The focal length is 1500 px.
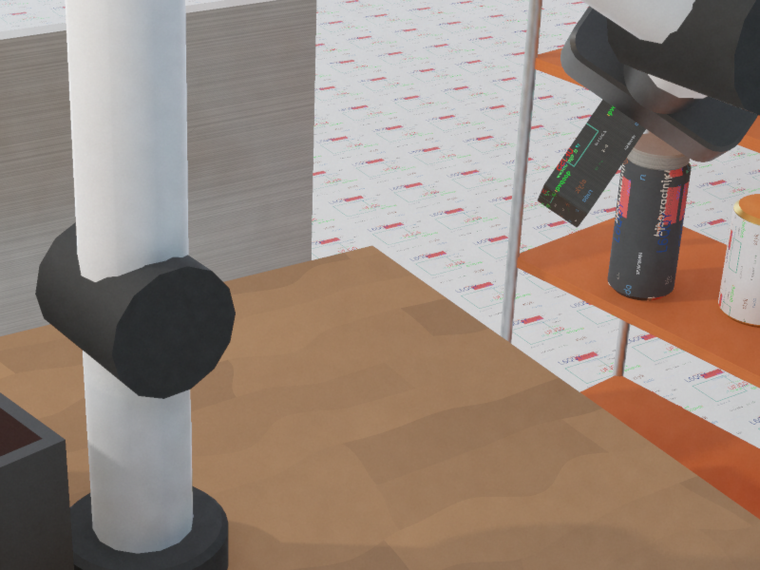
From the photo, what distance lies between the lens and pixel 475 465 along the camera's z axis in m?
1.073

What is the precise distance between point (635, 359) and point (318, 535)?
175.9cm

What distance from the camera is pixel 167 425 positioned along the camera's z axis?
87.9 centimetres

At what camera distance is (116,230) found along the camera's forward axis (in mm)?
813

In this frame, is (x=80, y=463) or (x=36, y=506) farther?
(x=80, y=463)

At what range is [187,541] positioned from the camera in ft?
3.029

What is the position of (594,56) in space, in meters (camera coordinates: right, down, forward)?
(0.136, -0.145, 0.955)

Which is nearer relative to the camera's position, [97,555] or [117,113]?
[117,113]

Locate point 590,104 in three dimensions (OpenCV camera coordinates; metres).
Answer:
(0.538, -0.463, 3.847)

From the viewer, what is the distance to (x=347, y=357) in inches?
47.32

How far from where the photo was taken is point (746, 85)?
0.768 metres

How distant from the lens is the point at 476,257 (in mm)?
3022

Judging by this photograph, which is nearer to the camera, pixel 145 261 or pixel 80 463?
pixel 145 261

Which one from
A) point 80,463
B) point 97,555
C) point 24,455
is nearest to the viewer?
point 24,455

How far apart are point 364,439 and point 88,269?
1.070ft

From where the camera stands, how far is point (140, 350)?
32.55 inches

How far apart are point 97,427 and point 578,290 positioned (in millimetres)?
709

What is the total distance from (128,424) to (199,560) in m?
0.102

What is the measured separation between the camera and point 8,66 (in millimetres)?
1257

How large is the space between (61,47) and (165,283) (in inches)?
20.54

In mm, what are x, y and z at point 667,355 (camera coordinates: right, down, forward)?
(515, 127, 2696)

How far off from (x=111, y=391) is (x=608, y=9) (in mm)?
350

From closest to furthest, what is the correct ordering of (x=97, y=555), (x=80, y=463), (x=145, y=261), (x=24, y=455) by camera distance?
(x=24, y=455) < (x=145, y=261) < (x=97, y=555) < (x=80, y=463)
